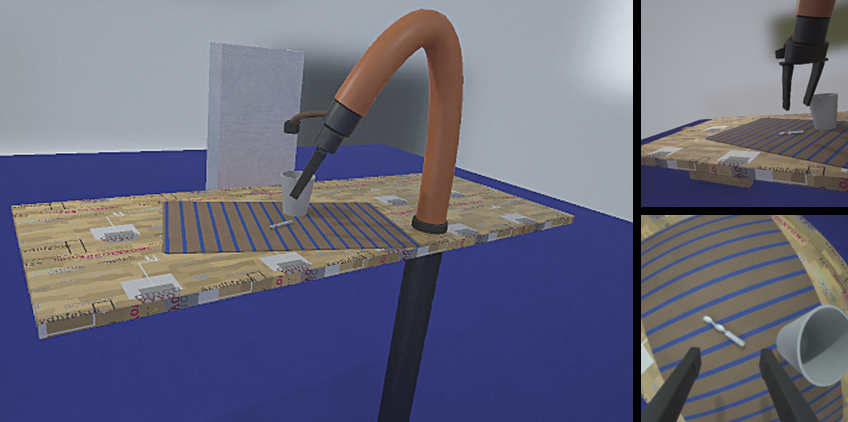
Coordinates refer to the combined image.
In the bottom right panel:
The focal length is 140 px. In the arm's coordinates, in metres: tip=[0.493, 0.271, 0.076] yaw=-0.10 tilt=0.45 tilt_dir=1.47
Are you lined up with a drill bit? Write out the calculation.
Drill bit: at (727, 332)
Where the gripper would land: (730, 348)
Gap right in the picture ≈ -0.005 m
Gap up in the picture ≈ 0.025 m
Picture right, in the arm's axes = (cos(yaw), sin(yaw)) = (cos(-0.10), sin(-0.10)) = (0.995, -0.100)
Picture up, in the arm's axes = (-sin(yaw), cos(yaw)) = (0.100, 0.995)
Move = gap right × picture right + gap up × picture up = -0.005 × (0.995, -0.100) + 0.025 × (0.100, 0.995) = (-0.002, 0.025) m
Target = tip + move = (0.493, 0.271) + (-0.002, 0.025) = (0.491, 0.296) m
Distance to move = √((-0.002)² + 0.025²) = 0.025 m
Lined up (within 0.02 m)? 0.025 ≥ 0.02, so no
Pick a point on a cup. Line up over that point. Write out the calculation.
Cup: at (819, 344)
Where the gripper would land: (730, 348)
Gap right in the picture ≈ 0.135 m
Gap up in the picture ≈ 0.010 m
Picture right, in the arm's axes = (cos(yaw), sin(yaw)) = (cos(-0.10), sin(-0.10)) = (0.995, -0.100)
Picture up, in the arm's axes = (-sin(yaw), cos(yaw)) = (0.100, 0.995)
Move = gap right × picture right + gap up × picture up = 0.135 × (0.995, -0.100) + 0.010 × (0.100, 0.995) = (0.135, -0.004) m
Target = tip + move = (0.493, 0.271) + (0.135, -0.004) = (0.628, 0.267) m
Distance to move = √(0.135² + (-0.004)²) = 0.135 m
Lined up to begin with (within 0.02 m)? 0.135 ≥ 0.02, so no
